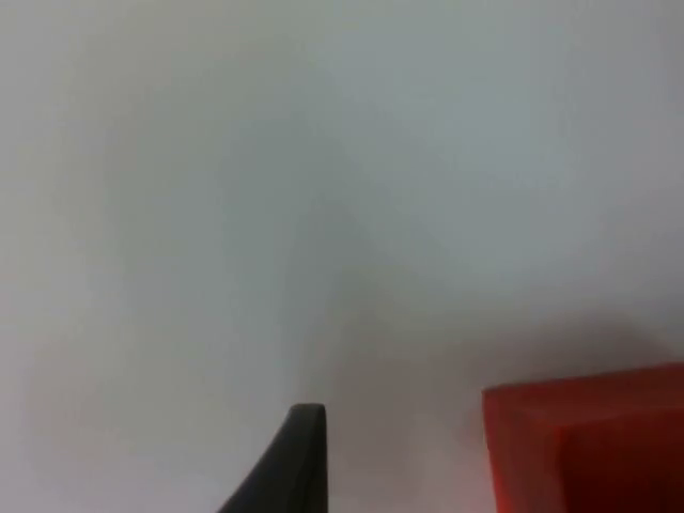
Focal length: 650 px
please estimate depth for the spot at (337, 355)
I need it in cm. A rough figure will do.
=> 15
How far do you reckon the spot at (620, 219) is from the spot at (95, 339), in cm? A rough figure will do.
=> 12
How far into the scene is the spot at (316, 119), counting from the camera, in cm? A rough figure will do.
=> 15
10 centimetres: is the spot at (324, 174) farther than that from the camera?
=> Yes
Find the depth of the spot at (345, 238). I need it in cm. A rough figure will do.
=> 15
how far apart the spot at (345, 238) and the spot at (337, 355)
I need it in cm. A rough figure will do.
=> 3
